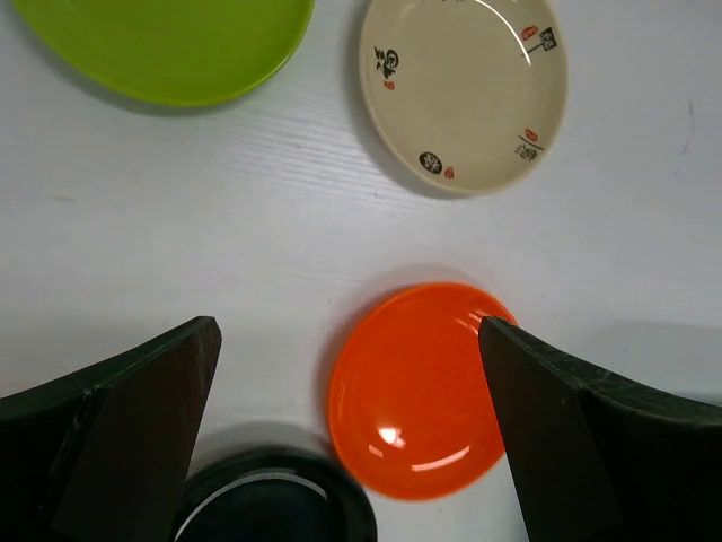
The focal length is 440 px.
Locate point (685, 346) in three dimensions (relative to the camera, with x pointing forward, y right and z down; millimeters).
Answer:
(391, 288, 61)

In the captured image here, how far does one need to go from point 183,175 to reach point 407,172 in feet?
0.449

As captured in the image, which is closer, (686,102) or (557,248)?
(557,248)

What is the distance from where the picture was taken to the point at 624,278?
0.358 m

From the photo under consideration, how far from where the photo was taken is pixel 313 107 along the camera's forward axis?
0.264 m

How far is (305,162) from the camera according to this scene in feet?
0.872

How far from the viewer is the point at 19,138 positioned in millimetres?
219

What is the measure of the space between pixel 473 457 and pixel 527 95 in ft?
0.854

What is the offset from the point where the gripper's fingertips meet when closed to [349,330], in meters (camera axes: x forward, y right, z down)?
(0.137, -0.004, 0.018)

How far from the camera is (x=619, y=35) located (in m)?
0.331

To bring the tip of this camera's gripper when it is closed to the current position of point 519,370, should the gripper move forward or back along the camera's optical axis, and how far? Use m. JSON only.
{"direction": "back", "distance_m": 0.035}

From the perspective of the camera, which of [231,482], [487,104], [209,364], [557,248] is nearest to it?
[209,364]

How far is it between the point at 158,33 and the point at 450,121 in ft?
0.588

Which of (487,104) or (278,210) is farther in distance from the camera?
(487,104)

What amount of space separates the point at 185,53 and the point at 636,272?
1.198 feet

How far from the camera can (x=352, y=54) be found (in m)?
0.268

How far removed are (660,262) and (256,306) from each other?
33.4 centimetres

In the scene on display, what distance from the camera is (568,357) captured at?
0.338 feet

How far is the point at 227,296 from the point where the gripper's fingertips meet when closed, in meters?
0.133

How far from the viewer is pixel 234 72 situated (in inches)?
9.48

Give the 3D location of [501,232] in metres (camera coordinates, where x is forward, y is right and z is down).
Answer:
(0.315, 0.098, -0.032)

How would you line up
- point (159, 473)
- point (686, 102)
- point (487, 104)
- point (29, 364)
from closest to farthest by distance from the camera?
point (159, 473), point (29, 364), point (487, 104), point (686, 102)

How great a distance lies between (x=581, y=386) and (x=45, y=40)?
0.860ft

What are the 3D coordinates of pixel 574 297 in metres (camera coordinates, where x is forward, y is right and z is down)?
(0.344, 0.165, 0.016)

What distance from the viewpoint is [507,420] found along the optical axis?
125mm

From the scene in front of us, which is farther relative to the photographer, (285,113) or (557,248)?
(557,248)

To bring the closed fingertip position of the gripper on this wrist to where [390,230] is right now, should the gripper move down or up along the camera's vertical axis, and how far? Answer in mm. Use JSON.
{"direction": "up", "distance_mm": 46}
